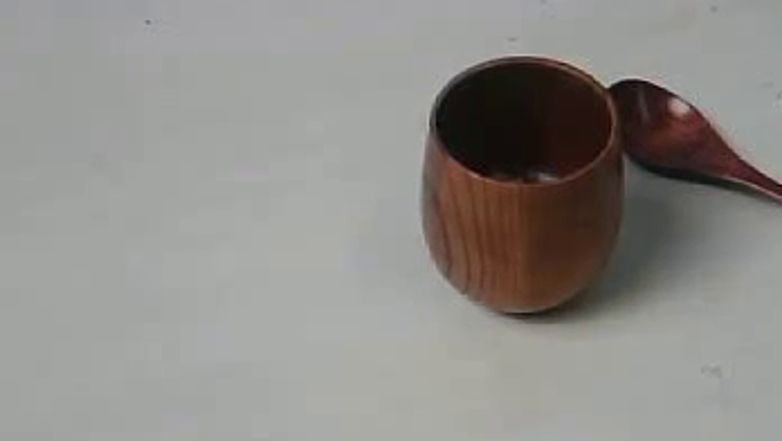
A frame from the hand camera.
1. How far should the jaws open to grab the cup at 513,250? A rough figure will do.
Approx. 7cm.
